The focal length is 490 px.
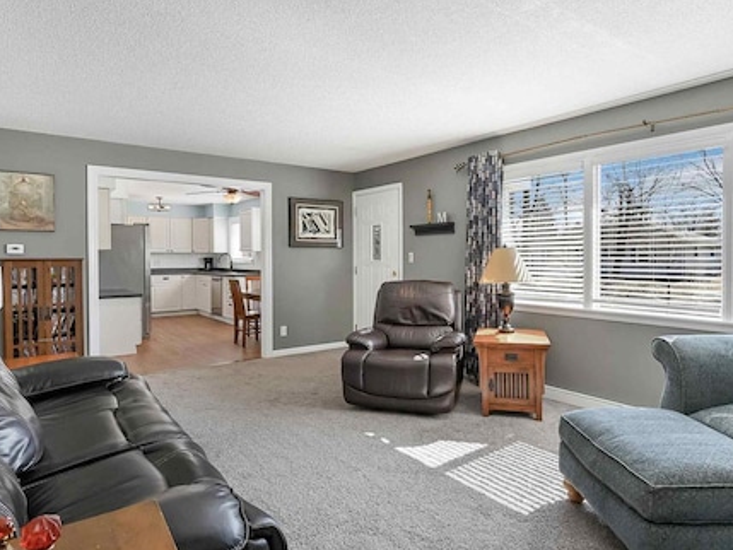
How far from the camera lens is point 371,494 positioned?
8.14ft

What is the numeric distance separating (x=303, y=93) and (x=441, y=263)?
2.52m

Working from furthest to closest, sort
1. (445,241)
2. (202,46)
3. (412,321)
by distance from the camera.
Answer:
(445,241) → (412,321) → (202,46)

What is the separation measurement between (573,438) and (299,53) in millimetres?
2441

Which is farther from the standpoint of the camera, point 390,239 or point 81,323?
point 390,239

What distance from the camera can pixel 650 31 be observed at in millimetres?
2449

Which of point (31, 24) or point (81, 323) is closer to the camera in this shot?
point (31, 24)

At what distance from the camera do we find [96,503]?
1401 millimetres

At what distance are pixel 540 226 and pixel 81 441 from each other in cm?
366

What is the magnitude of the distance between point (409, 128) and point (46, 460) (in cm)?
356

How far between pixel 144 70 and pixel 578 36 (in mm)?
2532

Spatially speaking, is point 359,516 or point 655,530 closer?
point 655,530

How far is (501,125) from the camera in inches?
167

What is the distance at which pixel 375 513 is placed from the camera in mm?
2304

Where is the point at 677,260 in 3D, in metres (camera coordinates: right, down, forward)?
(2.19, -0.11, 3.39)

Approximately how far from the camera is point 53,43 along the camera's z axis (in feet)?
8.78

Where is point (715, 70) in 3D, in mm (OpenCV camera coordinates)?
(2177, -1275, 2965)

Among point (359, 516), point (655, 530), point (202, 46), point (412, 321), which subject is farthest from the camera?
point (412, 321)

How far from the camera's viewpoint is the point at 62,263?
181 inches

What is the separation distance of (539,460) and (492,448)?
0.96 feet

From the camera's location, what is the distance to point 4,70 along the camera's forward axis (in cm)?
309

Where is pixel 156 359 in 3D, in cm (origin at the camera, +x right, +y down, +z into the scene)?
(-241, 97, 578)

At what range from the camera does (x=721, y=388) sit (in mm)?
2348
